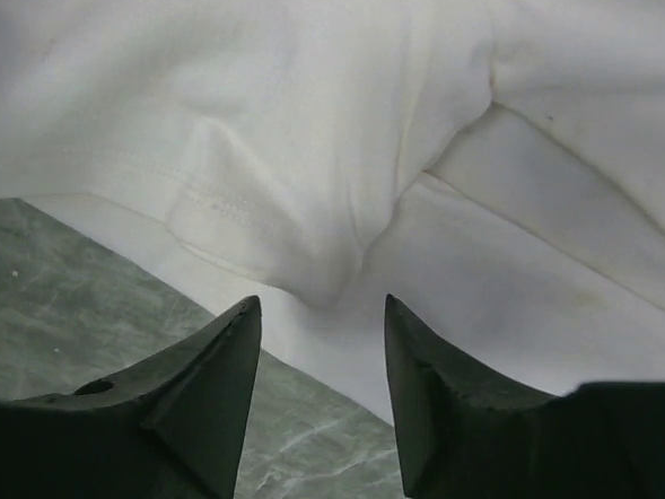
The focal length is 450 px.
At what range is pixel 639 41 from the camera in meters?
0.12

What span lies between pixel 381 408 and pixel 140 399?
156 millimetres

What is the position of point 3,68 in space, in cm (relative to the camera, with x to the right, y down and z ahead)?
(-11.0, -6.1, 14.9)

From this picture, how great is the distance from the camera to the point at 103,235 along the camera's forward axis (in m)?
0.19

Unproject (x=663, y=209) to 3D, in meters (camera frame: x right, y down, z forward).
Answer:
(0.109, -0.013, 0.144)

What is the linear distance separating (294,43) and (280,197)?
5.0 centimetres

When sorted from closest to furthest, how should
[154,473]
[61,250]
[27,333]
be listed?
1. [154,473]
2. [61,250]
3. [27,333]

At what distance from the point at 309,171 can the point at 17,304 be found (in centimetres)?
16.7

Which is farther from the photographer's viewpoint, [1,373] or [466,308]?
[1,373]

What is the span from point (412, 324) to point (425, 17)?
3.36 inches

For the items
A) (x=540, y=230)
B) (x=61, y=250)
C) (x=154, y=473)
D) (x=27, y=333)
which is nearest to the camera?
(x=154, y=473)

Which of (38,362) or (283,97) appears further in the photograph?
(38,362)

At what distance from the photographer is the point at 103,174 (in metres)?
0.17

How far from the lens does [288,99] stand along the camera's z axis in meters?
0.14

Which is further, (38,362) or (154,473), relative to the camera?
(38,362)

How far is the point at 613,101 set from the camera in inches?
5.28

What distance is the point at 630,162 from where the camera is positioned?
0.14m

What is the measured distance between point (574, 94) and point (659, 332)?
3.96 inches

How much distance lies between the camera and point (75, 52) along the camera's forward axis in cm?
14.0

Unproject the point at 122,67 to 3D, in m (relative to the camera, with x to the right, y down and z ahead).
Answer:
(-0.067, -0.059, 0.143)

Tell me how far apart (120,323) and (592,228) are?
20.3 centimetres

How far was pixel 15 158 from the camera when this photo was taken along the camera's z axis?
0.530 feet

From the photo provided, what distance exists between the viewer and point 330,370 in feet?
0.66
